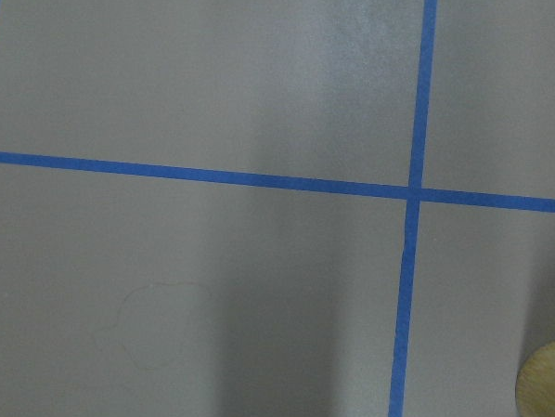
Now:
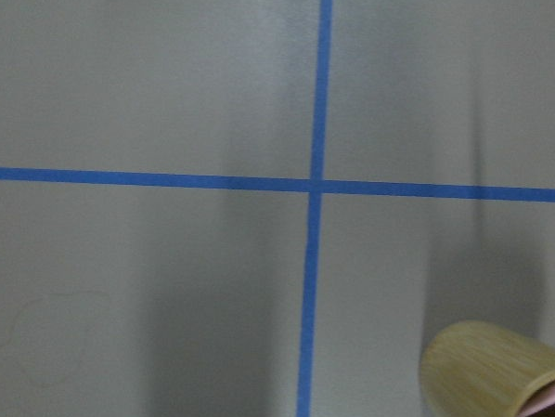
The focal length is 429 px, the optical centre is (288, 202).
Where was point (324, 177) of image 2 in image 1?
[423, 186]
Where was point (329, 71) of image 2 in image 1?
[431, 79]
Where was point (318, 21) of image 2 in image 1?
[421, 28]
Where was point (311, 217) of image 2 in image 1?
[408, 225]
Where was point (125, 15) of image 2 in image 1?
[229, 20]
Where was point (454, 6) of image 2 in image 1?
out of view
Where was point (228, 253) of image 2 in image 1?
[324, 255]
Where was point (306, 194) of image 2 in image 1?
[404, 201]
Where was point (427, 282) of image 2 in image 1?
[527, 296]
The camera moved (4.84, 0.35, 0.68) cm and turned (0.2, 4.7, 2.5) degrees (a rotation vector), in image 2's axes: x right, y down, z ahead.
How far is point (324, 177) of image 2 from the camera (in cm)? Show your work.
In image 1: (423, 186)
Lens distortion: small
Corrected for the turn = (423, 186) rotated by (-0.2, -4.7, -2.5) degrees = (384, 183)
Parallax in x = 384 - 324 = 60 px
Pixels from centre = 384 - 288 = 96 px
Depth = (focal length × move right - pixels from centre × move ahead) / parallax = (429 × 4.84 - 96 × 0.68) / 60 = (2076.36 - 65.28) / 60 = 2011.08 / 60 = 33.5 cm
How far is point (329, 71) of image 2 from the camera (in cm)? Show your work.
In image 1: (431, 79)
Lens distortion: small
Corrected for the turn = (431, 79) rotated by (-0.2, -4.7, -2.5) degrees = (387, 78)
Parallax in x = 387 - 329 = 58 px
Pixels from centre = 387 - 288 = 99 px
Depth = (focal length × move right - pixels from centre × move ahead) / parallax = (429 × 4.84 - 99 × 0.68) / 58 = (2076.36 - 67.32) / 58 = 2009.04 / 58 = 34.6 cm
